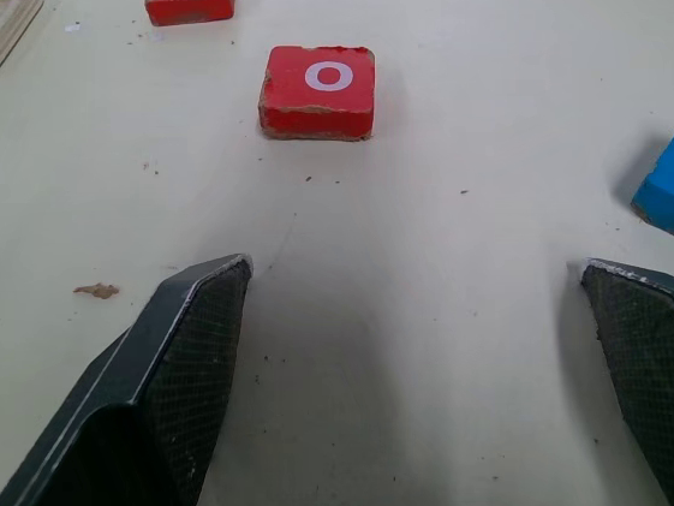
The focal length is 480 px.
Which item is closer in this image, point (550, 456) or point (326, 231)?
point (550, 456)

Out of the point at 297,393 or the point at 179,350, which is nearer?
the point at 179,350

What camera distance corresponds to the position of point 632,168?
0.124 meters

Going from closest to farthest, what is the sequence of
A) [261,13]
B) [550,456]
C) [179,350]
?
[179,350] → [550,456] → [261,13]

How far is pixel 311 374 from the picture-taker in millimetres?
96

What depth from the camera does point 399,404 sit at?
0.092 m

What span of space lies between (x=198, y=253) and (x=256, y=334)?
0.025 m

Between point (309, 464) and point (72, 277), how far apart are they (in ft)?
0.229

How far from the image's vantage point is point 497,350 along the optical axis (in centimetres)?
9.8

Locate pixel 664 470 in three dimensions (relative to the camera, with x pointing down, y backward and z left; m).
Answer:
(0.034, -0.074, -0.051)

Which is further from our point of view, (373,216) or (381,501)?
(373,216)

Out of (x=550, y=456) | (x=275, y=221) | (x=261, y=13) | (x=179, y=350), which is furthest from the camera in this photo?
(x=261, y=13)

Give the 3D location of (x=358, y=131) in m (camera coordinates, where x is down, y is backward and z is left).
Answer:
(-0.033, -0.128, -0.006)

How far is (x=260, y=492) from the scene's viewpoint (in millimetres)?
85

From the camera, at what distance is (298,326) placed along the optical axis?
0.336 ft

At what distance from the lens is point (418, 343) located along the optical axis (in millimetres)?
99

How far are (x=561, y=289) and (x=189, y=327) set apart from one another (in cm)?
7.8

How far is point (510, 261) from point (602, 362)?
0.090 feet

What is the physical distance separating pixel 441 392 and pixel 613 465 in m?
0.034

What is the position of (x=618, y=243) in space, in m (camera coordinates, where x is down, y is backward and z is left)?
(-0.002, -0.112, -0.067)

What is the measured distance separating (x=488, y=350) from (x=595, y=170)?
0.063 meters

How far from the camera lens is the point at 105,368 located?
62 millimetres

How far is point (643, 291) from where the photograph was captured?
7.8cm
